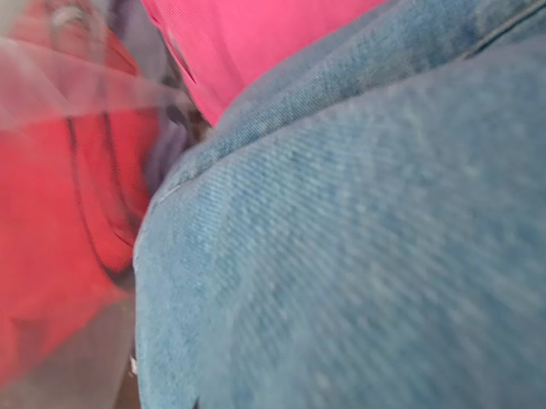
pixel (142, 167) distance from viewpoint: 11 in
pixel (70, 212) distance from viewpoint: 10 in
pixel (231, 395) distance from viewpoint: 3 in
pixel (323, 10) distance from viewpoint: 8 in
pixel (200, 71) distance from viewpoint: 9 in
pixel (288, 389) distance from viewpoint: 3 in
